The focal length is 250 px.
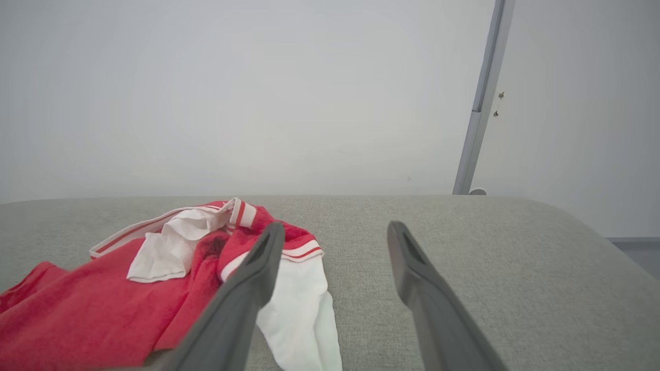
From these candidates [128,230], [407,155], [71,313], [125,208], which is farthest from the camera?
[407,155]

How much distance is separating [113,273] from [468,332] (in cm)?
25.4

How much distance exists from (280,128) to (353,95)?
16.0 centimetres

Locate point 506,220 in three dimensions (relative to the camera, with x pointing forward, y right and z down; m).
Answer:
(0.334, 0.236, 0.047)

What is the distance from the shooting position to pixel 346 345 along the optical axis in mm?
192

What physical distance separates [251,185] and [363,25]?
1.282ft

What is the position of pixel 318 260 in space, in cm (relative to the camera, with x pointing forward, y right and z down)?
(21.6, -0.9, 6.4)

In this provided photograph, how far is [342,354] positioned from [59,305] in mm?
216

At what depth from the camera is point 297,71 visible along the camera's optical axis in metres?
0.466

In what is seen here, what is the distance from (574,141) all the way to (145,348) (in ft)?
2.630

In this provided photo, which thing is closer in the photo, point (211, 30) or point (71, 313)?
point (71, 313)

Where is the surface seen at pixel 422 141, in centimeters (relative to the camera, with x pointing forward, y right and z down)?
(52.3, 19.3, -8.9)

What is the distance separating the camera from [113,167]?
22.07 inches

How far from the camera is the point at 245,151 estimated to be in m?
0.539

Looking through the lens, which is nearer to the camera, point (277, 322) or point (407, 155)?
point (277, 322)

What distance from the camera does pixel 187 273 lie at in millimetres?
207

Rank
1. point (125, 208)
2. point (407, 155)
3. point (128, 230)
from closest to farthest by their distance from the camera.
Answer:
point (128, 230) < point (125, 208) < point (407, 155)

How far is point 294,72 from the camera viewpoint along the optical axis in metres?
0.467

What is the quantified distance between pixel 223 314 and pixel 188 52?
525 mm

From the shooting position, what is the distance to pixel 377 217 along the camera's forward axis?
13.23 inches

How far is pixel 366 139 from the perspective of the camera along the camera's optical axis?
52.2 cm

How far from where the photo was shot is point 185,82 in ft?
1.563

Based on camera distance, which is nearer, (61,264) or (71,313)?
(71,313)
